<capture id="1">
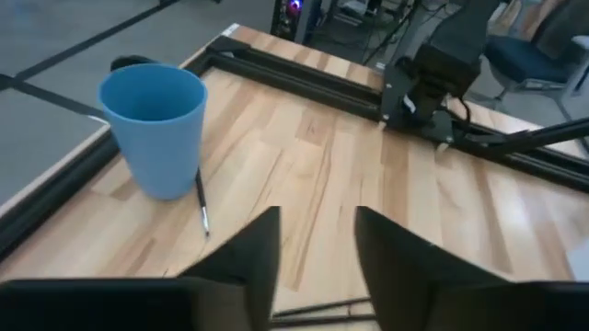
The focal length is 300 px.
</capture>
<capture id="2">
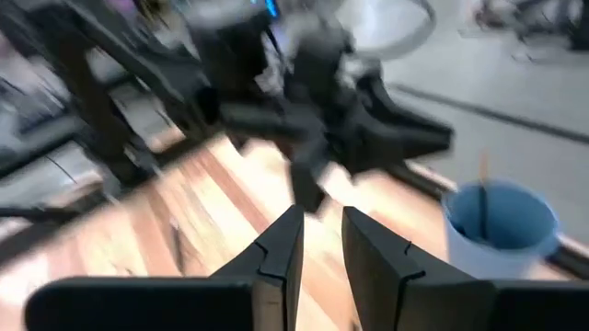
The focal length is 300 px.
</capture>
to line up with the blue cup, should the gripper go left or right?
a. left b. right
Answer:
b.
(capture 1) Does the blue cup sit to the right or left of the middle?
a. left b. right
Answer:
a.
